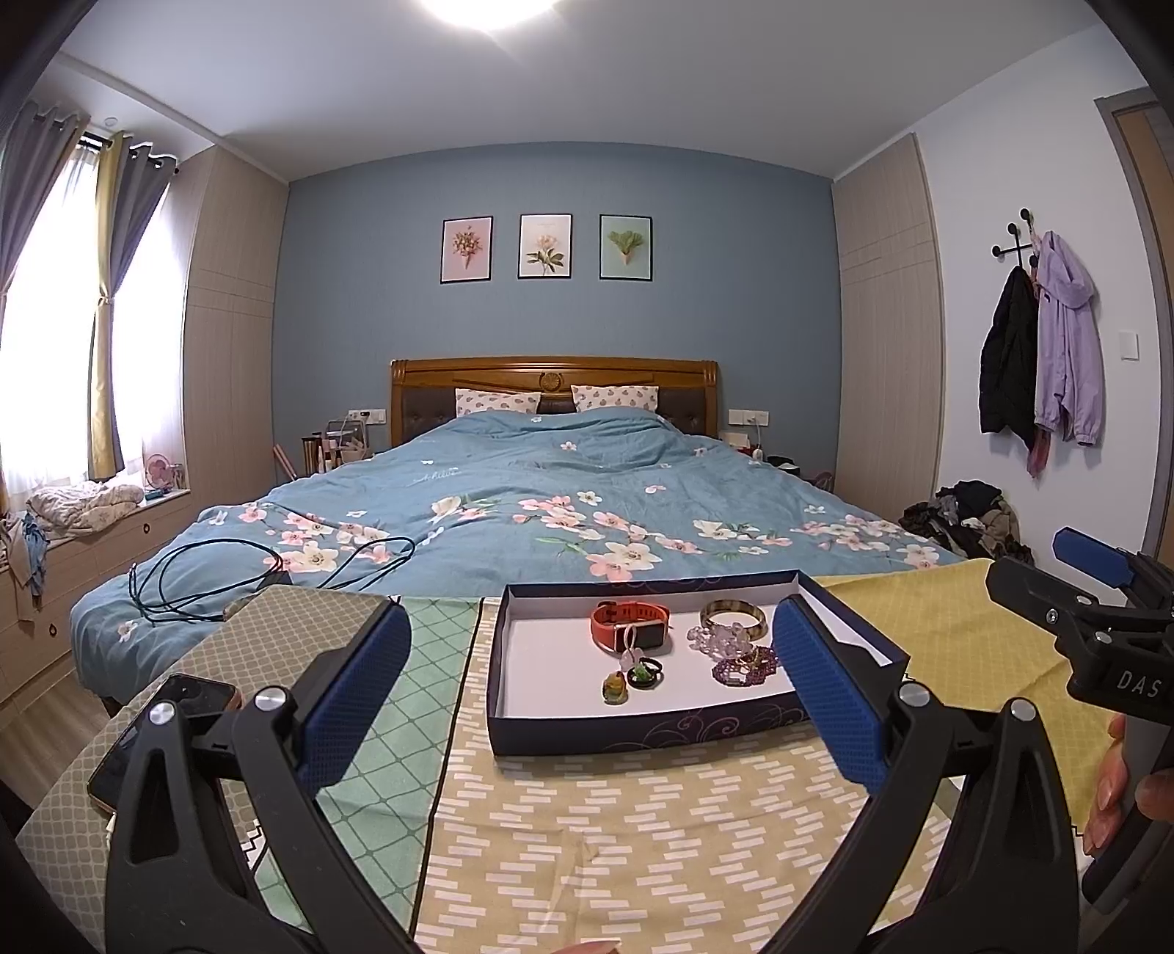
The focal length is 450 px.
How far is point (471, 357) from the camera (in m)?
2.42
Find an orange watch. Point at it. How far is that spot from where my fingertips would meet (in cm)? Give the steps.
Where the fingertips would meet: pixel (590, 591), depth: about 13.1 cm
Orange watch: pixel (625, 627), depth: about 34.2 cm
Ahead = object depth - fingertip depth = 34.2 - 13.1 = 21.1 cm
Right of the fingertips: about 2.7 cm
Down from the fingertips: about 8.7 cm
Straight-line distance = sqrt(ahead^2 + right^2 + down^2) = sqrt(21.1^2 + 2.7^2 + 8.7^2) = 23.0 cm
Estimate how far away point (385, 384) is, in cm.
242.0
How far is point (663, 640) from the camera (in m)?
0.35
